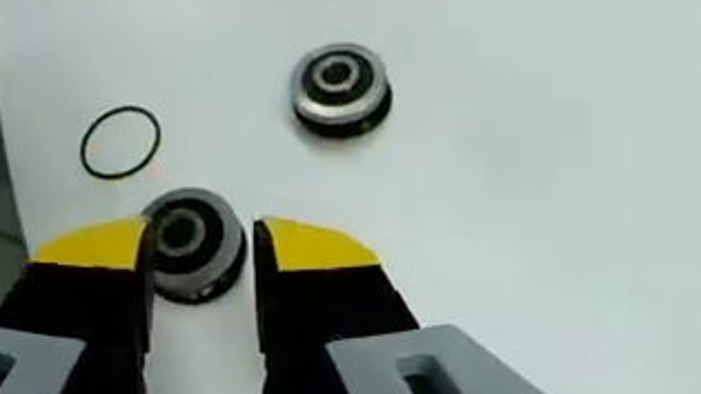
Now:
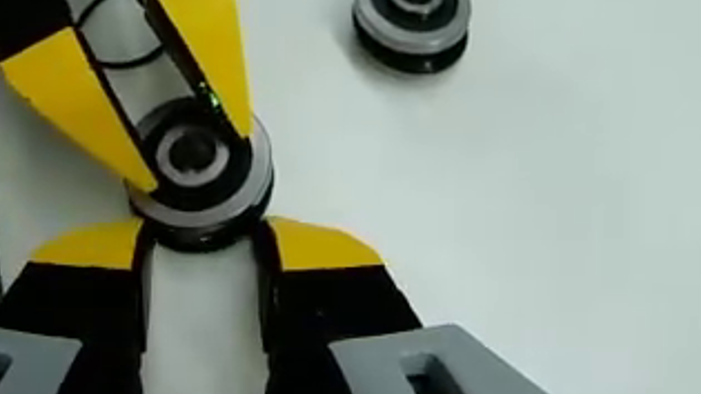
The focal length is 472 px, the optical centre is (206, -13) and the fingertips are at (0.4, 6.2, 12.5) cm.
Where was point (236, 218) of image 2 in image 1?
[222, 271]
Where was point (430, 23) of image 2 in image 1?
[355, 93]
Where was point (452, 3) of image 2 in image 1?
[369, 73]
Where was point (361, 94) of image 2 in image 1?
[312, 161]
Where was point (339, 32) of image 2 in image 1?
[284, 119]
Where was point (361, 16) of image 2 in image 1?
[298, 105]
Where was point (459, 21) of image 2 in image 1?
[378, 85]
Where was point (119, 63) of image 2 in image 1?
[117, 173]
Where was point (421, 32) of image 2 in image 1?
[349, 103]
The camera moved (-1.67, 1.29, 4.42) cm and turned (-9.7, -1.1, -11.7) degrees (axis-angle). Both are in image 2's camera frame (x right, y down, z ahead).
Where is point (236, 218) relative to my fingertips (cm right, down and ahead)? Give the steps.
Match in image 1: (222, 271)
Lens distortion: too large to triangulate
Depth ≈ 10.9 cm
Right of the camera ≈ 0.7 cm
Down from the camera ≈ 5.8 cm
From the fingertips = (right, down, depth) − fingertips = (0.7, 5.8, 10.9) − (0.4, 6.2, 12.5) = (0.3, -0.4, -1.6) cm
Would closing now pinch that exact spot? yes
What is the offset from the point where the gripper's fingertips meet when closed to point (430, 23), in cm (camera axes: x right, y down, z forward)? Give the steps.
Match in image 1: (355, 93)
Lens distortion: too large to triangulate
Depth ≈ 14.0 cm
Right of the camera ≈ 7.2 cm
Down from the camera ≈ 1.2 cm
From the fingertips = (right, down, depth) − fingertips = (7.2, 1.2, 14.0) − (0.4, 6.2, 12.5) = (6.8, -5.0, 1.5) cm
Would closing now pinch that exact spot? no
